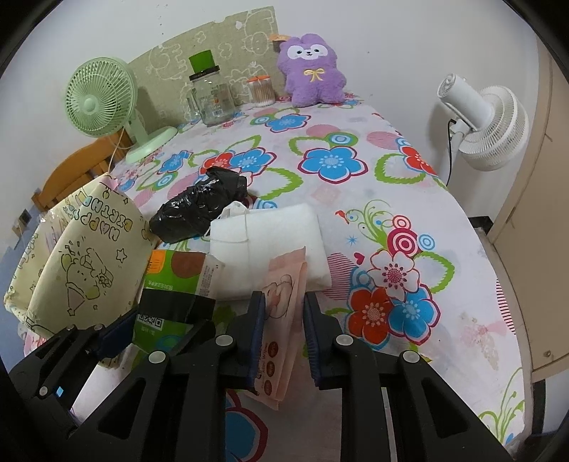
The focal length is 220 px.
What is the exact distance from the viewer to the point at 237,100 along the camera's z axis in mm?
520

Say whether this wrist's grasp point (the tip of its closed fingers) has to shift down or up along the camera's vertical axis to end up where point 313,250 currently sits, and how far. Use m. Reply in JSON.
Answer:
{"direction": "up", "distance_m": 0.032}

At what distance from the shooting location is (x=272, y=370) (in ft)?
0.346

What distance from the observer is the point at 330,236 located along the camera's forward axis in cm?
17.8

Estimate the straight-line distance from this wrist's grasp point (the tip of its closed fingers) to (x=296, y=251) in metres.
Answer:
0.033

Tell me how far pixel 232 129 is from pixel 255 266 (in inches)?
14.15

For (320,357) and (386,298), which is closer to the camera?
(320,357)

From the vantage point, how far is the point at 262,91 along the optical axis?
0.437 m

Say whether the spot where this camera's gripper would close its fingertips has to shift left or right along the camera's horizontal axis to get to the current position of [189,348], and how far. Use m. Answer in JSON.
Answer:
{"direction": "left", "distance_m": 0.049}

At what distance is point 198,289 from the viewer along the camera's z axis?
0.120 meters

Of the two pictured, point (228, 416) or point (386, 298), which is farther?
point (386, 298)

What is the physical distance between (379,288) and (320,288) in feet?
0.138

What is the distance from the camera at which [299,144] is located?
290mm

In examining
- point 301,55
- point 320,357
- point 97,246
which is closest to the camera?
point 320,357

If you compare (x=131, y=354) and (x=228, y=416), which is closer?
(x=228, y=416)

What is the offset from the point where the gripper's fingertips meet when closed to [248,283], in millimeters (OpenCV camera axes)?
(-25, -9, 20)

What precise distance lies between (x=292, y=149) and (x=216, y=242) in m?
0.185

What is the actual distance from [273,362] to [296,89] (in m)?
0.487

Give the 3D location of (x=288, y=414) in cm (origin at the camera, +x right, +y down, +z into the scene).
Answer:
(0.4, 10.2, 10.1)

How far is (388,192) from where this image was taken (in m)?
0.197

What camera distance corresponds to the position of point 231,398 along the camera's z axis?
0.370 feet

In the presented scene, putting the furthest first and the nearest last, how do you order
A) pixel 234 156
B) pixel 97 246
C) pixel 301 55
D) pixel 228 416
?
pixel 301 55 > pixel 234 156 > pixel 97 246 > pixel 228 416

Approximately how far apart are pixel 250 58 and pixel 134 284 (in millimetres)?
590

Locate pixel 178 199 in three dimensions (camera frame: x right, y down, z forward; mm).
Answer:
(-97, -41, 185)

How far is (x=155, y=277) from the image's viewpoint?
0.125 meters

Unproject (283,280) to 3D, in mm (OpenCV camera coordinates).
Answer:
(1, 22, 129)

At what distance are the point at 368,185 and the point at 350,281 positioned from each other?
11.3 centimetres
